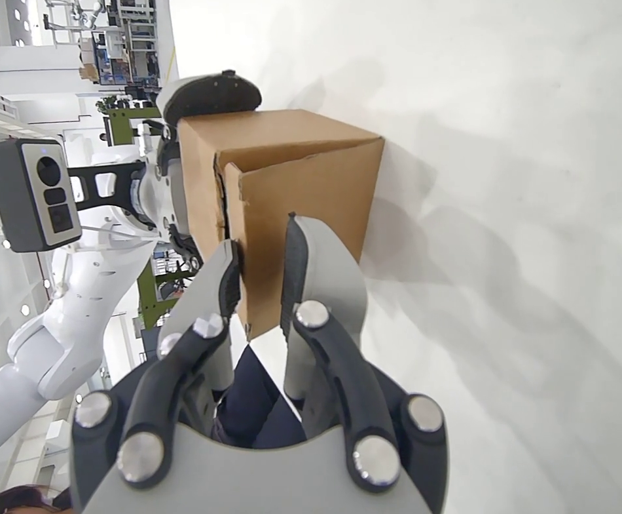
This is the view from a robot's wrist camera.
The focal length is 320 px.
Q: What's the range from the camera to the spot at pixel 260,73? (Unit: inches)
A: approximately 9.6 in
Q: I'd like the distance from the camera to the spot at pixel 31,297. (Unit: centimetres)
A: approximately 512.2 cm
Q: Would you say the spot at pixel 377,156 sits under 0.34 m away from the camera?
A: yes
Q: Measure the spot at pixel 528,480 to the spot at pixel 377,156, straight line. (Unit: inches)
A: approximately 5.4 in
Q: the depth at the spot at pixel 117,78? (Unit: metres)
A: approximately 4.263 m
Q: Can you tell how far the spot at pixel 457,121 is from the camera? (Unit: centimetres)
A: approximately 11.1 cm
